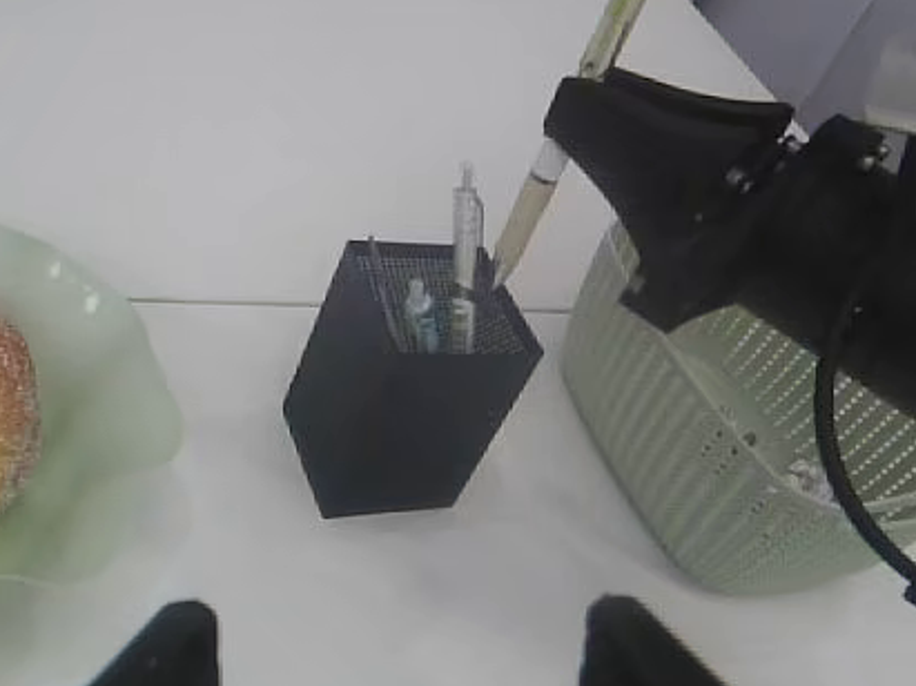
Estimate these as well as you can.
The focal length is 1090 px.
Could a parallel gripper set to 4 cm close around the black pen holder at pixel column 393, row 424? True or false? false
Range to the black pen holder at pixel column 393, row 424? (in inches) approx. 18.3 in
